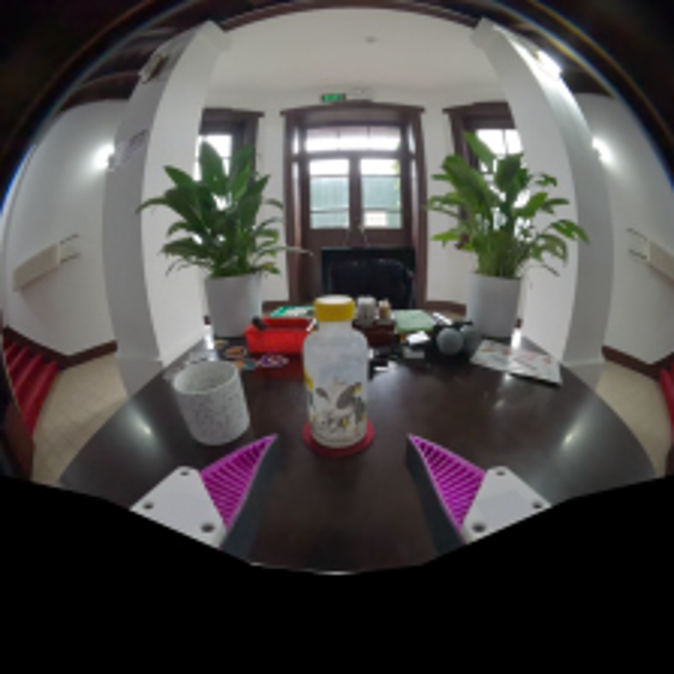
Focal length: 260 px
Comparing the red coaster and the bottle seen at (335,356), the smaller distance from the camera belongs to the bottle.
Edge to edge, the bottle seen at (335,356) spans 6.0 cm.
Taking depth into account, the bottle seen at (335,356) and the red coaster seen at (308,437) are 12.1 cm apart.
